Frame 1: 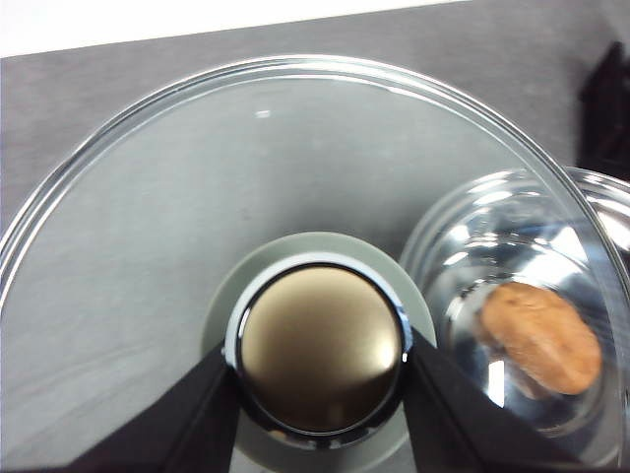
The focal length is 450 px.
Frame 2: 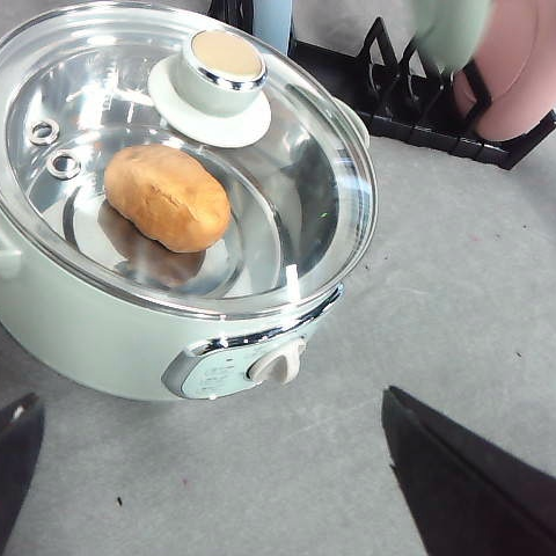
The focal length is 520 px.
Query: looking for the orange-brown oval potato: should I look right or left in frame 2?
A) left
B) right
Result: A) left
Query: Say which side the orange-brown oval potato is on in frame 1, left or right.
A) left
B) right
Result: B) right
